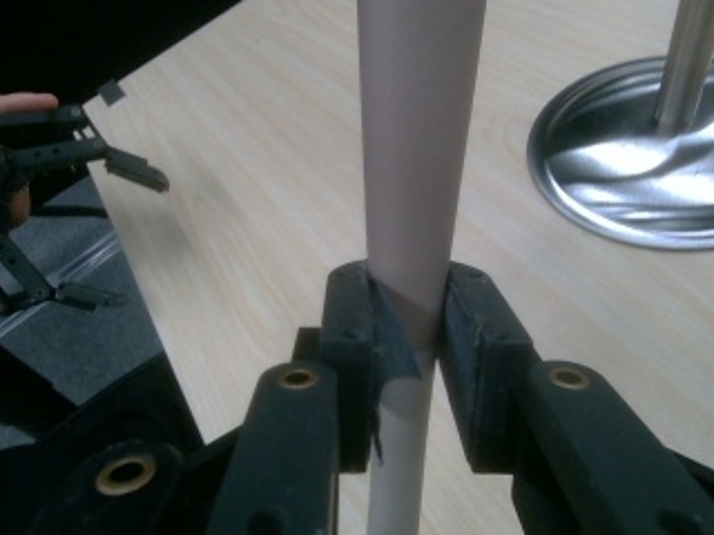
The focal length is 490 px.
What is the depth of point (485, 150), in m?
0.307
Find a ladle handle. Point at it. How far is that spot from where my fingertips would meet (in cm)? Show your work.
Where the fingertips would meet: at (396, 295), depth ≈ 11.2 cm
Ladle handle: at (672, 105), depth ≈ 26.3 cm
Ahead = object depth - fingertip depth = 26.3 - 11.2 = 15.1 cm
Right of the fingertips ≈ 16.3 cm
Down from the fingertips ≈ -9.5 cm
Total distance = √(ahead² + right² + down²) = √(15.1² + 16.3² + (-9.5)²) = 24.2 cm
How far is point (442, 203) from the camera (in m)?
0.076
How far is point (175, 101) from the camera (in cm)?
45.1
